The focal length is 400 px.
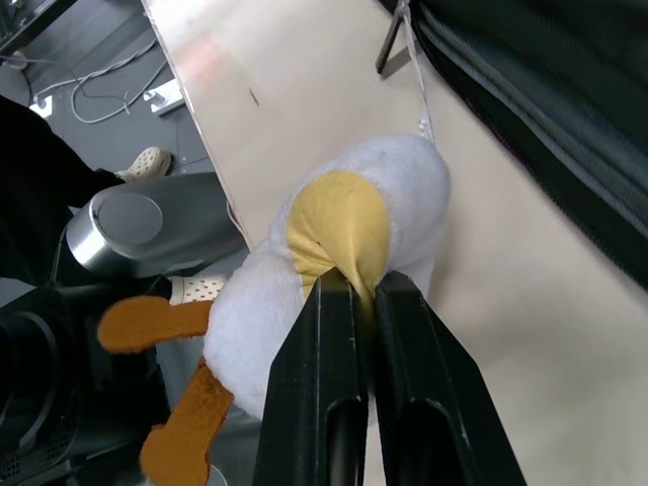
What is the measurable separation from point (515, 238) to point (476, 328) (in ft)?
0.12

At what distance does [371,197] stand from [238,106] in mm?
156

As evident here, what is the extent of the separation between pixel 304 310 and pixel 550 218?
0.381 ft

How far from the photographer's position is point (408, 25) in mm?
176

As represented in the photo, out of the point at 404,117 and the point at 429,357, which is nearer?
the point at 429,357

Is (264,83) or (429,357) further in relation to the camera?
(264,83)

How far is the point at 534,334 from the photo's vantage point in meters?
0.14

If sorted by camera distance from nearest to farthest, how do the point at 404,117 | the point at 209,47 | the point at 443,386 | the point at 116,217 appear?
the point at 443,386, the point at 404,117, the point at 209,47, the point at 116,217

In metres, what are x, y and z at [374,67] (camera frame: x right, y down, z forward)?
(0.025, -0.087, 0.194)

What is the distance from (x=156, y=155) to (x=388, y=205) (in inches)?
50.72

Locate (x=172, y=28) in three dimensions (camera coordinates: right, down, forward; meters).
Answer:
(-0.098, -0.139, 0.255)

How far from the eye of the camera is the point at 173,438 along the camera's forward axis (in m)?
0.12

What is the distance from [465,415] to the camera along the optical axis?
5.9 centimetres

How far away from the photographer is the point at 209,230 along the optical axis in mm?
405

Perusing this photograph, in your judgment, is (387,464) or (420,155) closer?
(387,464)

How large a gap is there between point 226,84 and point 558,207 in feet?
0.60

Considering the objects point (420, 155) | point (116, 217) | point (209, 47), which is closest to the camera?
point (420, 155)

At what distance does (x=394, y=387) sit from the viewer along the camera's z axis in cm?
6.2

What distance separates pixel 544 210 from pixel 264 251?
0.11 metres

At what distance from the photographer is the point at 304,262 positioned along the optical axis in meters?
0.10

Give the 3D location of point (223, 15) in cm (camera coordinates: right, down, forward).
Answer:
(-6.2, -14.0, 24.1)

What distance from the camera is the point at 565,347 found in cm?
13.7

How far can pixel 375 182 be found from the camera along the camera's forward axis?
9.6 centimetres
